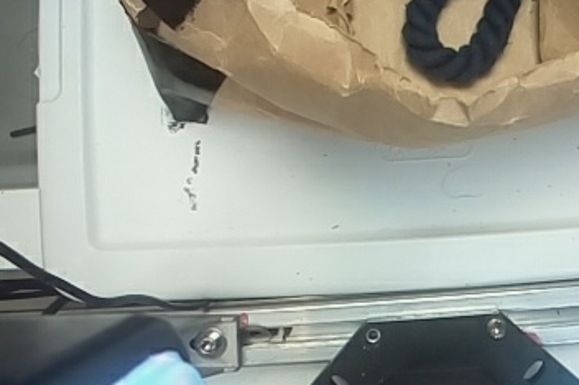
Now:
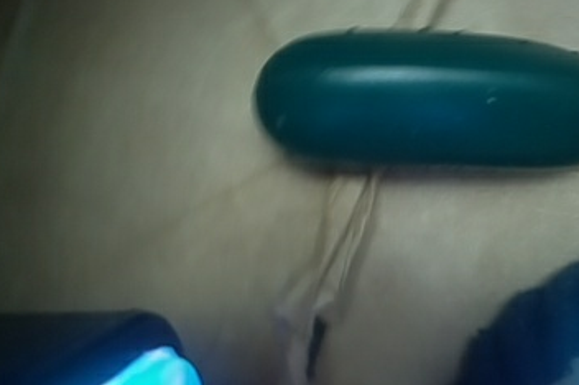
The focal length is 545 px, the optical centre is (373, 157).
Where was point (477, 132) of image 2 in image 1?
out of view
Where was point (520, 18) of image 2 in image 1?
out of view
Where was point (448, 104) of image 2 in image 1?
out of view
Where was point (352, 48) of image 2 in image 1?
out of view
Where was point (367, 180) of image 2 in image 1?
out of view
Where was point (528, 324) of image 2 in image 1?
out of view
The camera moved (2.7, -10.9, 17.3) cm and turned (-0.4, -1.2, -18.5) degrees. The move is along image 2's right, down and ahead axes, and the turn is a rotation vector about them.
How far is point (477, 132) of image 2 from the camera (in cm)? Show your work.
In image 1: out of view, so can't triangulate
Depth ~ 9.6 cm
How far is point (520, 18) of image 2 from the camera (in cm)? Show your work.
In image 1: out of view, so can't triangulate
Depth ~ 11.9 cm
